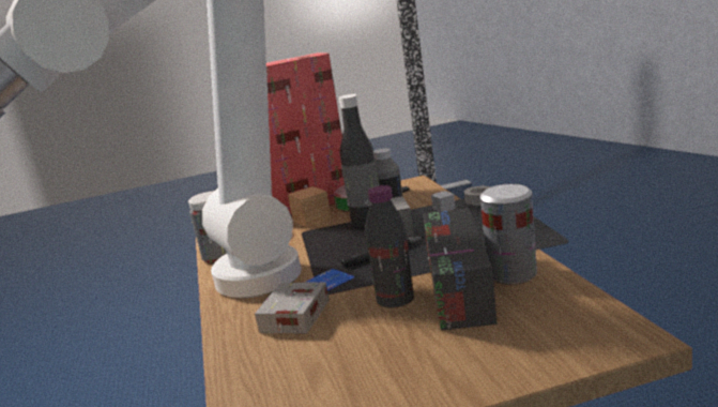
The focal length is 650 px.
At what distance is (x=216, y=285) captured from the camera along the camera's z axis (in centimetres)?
97.5

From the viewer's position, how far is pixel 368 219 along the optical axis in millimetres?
834

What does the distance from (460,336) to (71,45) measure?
1.857 ft

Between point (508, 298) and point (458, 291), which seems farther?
point (508, 298)

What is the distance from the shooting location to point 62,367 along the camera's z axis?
2616 millimetres

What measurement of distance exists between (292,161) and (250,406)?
64.3 cm

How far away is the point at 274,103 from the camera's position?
121.7 centimetres

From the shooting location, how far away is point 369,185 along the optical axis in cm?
113.6

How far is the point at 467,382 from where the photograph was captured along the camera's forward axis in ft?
2.204

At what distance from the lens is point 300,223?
4.033 feet

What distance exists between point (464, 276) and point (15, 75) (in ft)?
1.892

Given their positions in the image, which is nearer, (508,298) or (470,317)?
(470,317)

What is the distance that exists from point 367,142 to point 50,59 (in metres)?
0.534

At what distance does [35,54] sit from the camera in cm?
73.4

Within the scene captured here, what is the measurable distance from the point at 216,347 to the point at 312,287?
15.0 centimetres

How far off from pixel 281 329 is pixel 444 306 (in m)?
0.214

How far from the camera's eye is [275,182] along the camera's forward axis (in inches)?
49.27

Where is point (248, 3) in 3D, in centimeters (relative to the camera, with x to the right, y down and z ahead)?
(-14.9, -26.9, 88.1)

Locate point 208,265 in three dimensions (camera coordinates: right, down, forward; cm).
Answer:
(-25.8, 10.5, 110.2)

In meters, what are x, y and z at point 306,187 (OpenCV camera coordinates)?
(-0.104, -0.030, 1.283)
